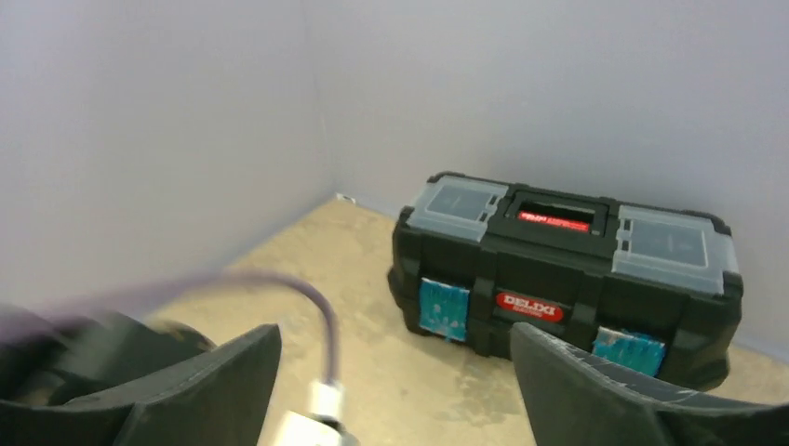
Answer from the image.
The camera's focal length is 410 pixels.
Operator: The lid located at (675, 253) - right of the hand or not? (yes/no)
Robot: yes
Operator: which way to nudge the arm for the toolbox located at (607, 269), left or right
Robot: right
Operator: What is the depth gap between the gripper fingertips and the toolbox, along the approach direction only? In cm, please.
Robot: 21.1
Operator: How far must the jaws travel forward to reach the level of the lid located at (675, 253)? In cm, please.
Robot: 22.8
